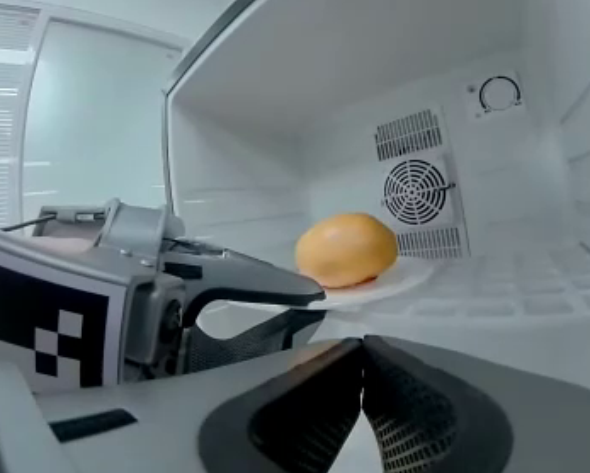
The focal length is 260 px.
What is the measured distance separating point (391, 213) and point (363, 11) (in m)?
0.232

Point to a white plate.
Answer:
(410, 281)

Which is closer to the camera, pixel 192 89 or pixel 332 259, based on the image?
pixel 332 259

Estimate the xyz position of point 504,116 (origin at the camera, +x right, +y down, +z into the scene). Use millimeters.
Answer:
(217, -129, 195)

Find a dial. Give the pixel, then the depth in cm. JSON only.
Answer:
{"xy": [500, 92], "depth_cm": 19.1}

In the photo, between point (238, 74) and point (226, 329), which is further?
point (226, 329)

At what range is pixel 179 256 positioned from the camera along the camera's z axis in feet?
0.475

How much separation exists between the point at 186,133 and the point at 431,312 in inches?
11.80

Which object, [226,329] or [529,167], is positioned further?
[226,329]

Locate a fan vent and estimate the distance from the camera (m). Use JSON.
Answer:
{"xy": [414, 188], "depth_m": 0.285}

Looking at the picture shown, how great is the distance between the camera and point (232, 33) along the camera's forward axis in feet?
0.589

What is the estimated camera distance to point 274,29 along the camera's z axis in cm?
17.7

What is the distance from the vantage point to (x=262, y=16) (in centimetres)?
16.2

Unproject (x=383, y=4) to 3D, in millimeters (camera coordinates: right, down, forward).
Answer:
(56, -176, 142)

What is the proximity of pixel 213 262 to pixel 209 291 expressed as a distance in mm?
16

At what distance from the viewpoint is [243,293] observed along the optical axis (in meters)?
0.152

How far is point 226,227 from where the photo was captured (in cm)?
31.2

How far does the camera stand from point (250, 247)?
0.332 meters

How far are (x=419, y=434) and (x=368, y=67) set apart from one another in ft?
0.974

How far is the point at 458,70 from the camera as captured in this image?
21.6 cm
